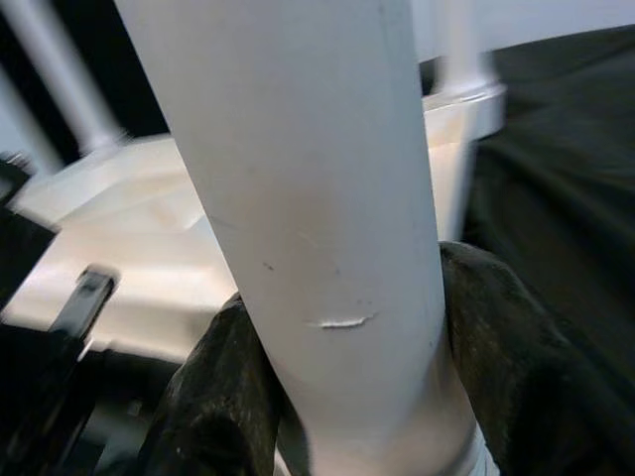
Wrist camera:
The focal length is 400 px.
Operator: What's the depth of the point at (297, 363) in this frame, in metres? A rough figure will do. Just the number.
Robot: 0.06
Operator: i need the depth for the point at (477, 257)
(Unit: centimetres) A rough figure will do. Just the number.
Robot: 8
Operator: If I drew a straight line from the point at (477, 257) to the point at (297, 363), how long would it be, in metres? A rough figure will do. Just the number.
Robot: 0.04
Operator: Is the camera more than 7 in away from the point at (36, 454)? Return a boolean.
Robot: False
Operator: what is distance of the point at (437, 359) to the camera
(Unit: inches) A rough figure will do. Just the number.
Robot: 3
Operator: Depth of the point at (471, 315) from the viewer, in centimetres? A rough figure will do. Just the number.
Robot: 7
